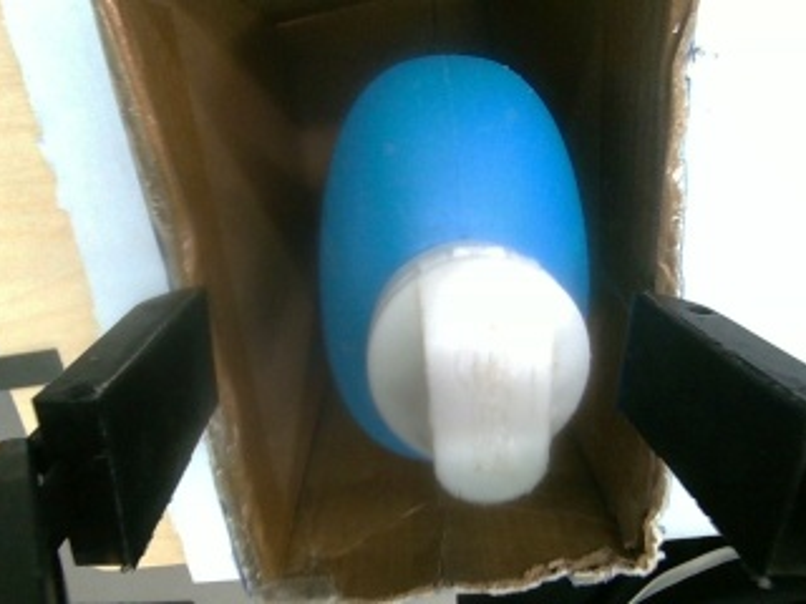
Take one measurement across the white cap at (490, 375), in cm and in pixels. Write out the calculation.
Real span ≈ 3.2 cm
Opposite edges: (370, 318), (570, 414)
Span in the image = √((570 − 370)² + (414 − 318)²) = 222 px
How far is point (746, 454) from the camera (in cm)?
6.9
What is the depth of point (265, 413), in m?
0.146
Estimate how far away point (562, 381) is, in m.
0.077
